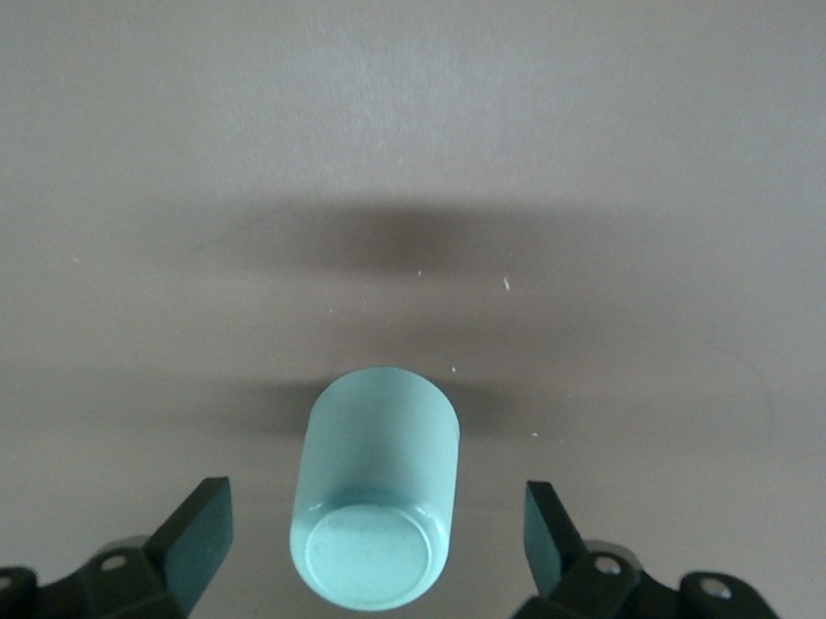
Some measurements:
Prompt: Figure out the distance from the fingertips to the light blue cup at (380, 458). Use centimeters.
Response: From the end effector fingertips to the light blue cup at (380, 458) it is 1.7 cm.

